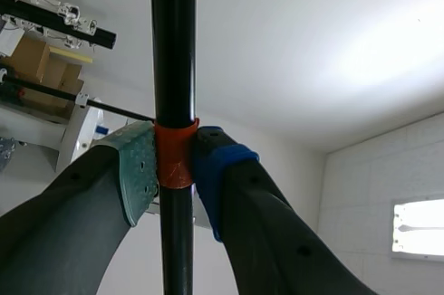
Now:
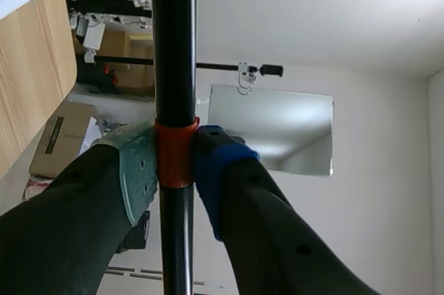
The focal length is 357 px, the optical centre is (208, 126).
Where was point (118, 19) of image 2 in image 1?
[41, 30]
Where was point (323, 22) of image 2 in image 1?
[250, 85]
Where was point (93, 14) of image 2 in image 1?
[13, 18]
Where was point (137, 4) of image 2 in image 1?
[67, 22]
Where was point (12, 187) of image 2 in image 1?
out of view
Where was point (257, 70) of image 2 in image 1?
hidden
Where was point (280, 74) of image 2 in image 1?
hidden
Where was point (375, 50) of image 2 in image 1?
[290, 120]
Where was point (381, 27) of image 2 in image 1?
[300, 103]
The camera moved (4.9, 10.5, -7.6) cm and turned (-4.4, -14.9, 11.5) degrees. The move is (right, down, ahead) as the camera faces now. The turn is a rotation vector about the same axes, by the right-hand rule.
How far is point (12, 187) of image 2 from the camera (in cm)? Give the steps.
Match in image 1: out of view, so can't triangulate
Depth ~ 198.8 cm
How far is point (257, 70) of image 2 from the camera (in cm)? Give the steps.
Match in image 1: hidden, so can't triangulate
Depth ~ 120.1 cm
